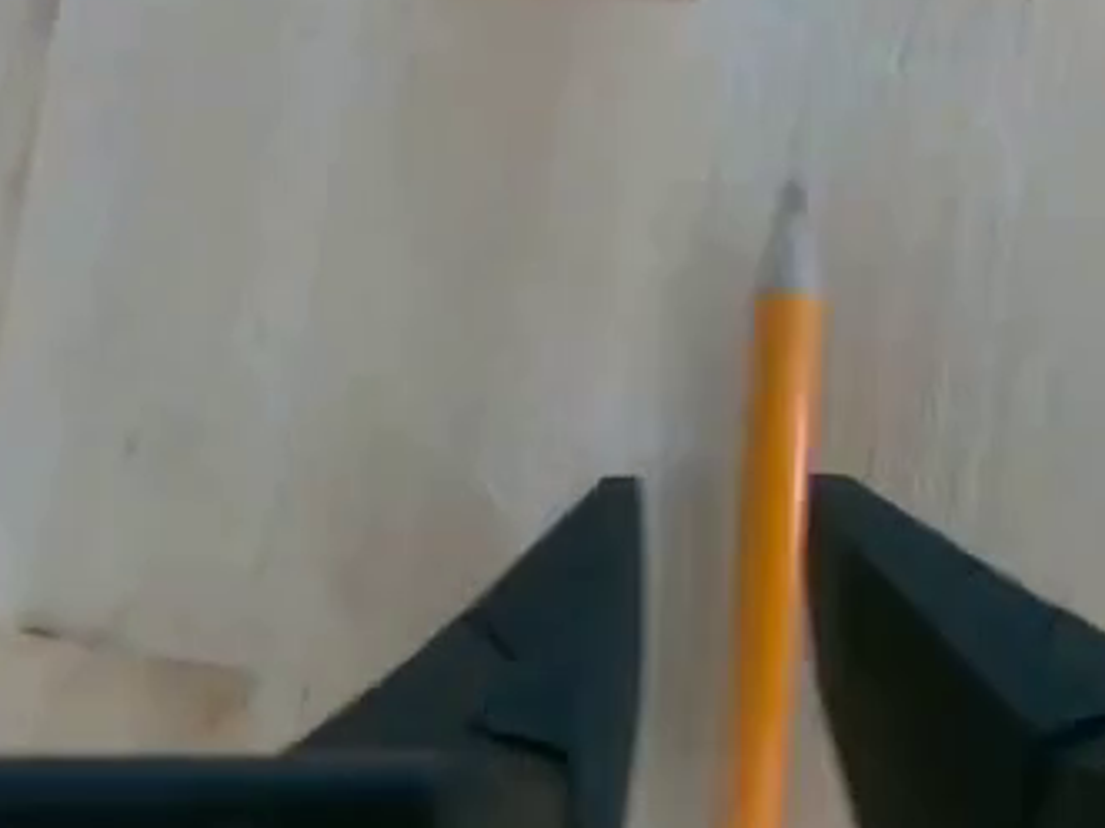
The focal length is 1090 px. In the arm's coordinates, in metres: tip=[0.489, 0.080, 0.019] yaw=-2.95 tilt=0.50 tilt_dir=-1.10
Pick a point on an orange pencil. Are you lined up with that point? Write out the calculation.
Orange pencil: pixel (772, 388)
Going straight down, the gripper lands at: (756, 530)
Error right in the image ≈ 0.002 m
Error up in the image ≈ 0.017 m
Image right, in the arm's axes = (cos(yaw), sin(yaw)) = (cos(-2.95), sin(-2.95)) = (-0.982, -0.190)
Image up, in the arm's axes = (-sin(yaw), cos(yaw)) = (0.190, -0.982)
Move = error right × image right + error up × image up = 0.002 × (-0.982, -0.190) + 0.017 × (0.190, -0.982) = (0.001, -0.017) m
Target = tip + move = (0.489, 0.080) + (0.001, -0.017) = (0.490, 0.063) m
Length of the move = √(0.001² + (-0.017)²) = 0.017 m
Lined up (within 0.02 m)? 0.017 < 0.02, so yes
